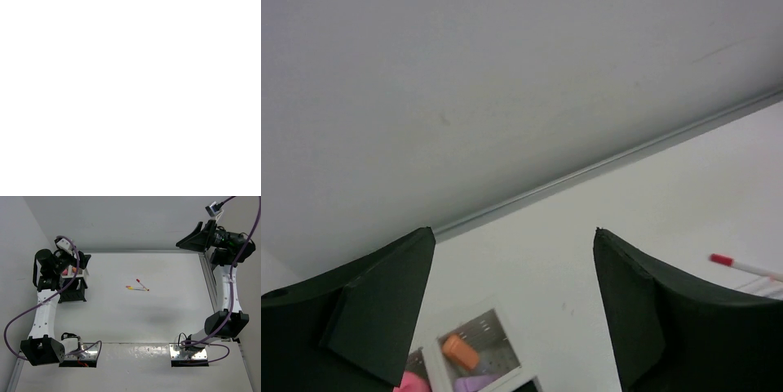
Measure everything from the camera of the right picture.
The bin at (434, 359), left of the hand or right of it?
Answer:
left
